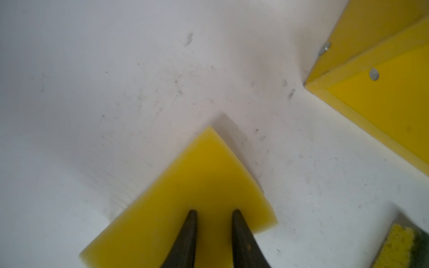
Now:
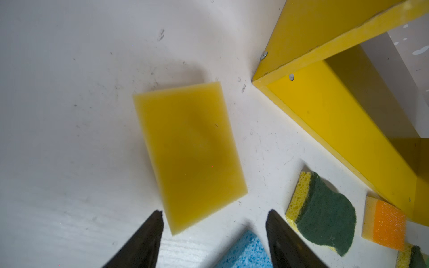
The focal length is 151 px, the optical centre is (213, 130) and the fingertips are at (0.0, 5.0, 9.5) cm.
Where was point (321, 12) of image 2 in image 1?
out of view
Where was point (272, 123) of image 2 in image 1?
[337, 142]
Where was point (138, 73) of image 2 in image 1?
[162, 82]
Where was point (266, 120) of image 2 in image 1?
[326, 138]
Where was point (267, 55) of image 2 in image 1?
[330, 48]
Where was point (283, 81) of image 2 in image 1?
[355, 80]
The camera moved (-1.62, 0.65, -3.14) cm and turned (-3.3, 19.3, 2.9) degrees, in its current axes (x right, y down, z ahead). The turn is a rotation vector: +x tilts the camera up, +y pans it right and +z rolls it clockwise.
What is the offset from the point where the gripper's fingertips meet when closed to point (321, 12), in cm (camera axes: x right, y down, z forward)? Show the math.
Match in image 1: out of view, so can't triangulate
Depth ≈ 12.8 cm
Right of the camera ≈ 9.2 cm
Down from the camera ≈ -9.5 cm
Offset = (right, down, depth) - fingertips = (9.2, -9.5, 12.8) - (0.0, 5.0, 9.5) = (9.2, -14.5, 3.3) cm
If I closed now, would that point be between the fingertips? no
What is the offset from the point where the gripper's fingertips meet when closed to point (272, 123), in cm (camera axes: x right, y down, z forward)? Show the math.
Match in image 1: (337, 142)
Lens distortion: small
Without the rotation = (337, 142) rotated by (3.3, -19.3, -2.9) degrees = (268, 128)
Disparity in y = 128 - 123 = 5 px, too small to triangulate
Depth ≈ 19.3 cm
Right of the camera = (x - centre x) · depth / focal length = (272 - 213) · 19.3 / 151 = 7.5 cm
Down from the camera = (y - centre y) · depth / focal length = (123 - 130) · 19.3 / 151 = -0.9 cm
Offset = (right, down, depth) - fingertips = (7.5, -0.9, 19.3) - (0.0, 5.0, 9.5) = (7.5, -5.9, 9.8) cm
If I closed now, would that point be between the fingertips? no
